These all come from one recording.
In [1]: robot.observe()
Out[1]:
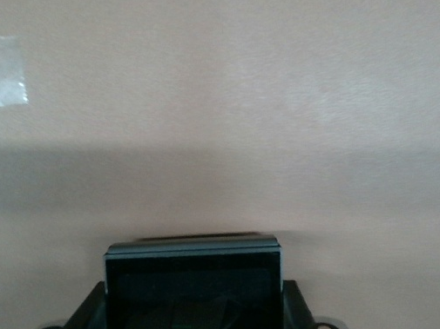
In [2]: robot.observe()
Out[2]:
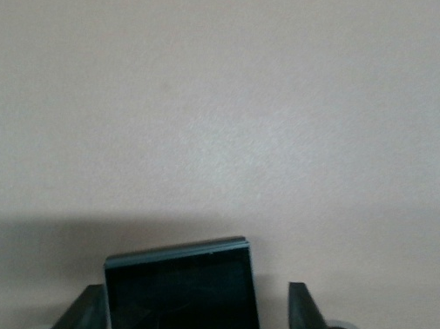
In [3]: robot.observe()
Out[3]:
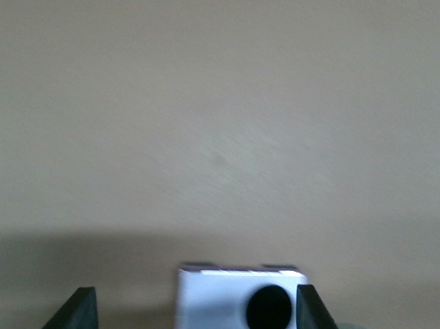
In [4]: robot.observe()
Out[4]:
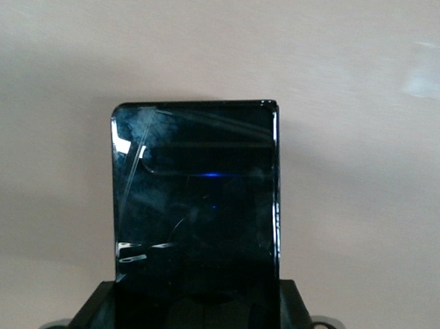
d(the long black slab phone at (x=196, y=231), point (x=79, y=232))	93 millimeters
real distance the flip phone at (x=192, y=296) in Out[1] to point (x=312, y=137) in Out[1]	88 millimeters
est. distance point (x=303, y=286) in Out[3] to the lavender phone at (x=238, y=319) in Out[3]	78 millimeters
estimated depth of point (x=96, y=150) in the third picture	209 millimeters
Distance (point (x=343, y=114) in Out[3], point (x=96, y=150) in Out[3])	167 millimeters
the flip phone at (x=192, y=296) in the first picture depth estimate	138 millimeters
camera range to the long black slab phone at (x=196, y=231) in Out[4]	140 millimeters
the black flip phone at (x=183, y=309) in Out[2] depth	137 millimeters
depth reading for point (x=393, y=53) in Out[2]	205 millimeters
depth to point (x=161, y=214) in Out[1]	156 millimeters
